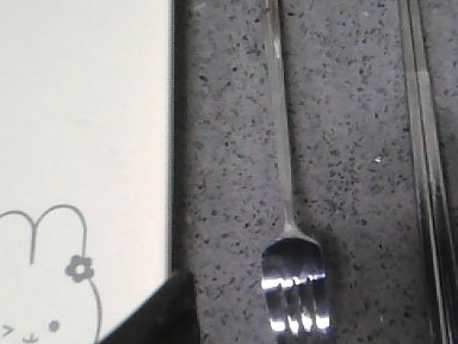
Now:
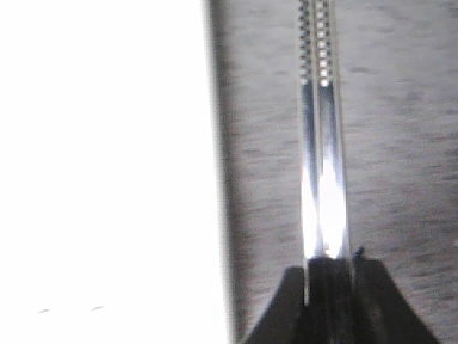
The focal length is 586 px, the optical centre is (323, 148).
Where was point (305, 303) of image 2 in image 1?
on the gripper
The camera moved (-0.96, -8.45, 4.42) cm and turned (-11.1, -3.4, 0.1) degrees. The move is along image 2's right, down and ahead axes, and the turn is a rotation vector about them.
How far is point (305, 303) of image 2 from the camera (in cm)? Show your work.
In image 1: it moves with the camera, so can't triangulate
Depth ~ 9.7 cm
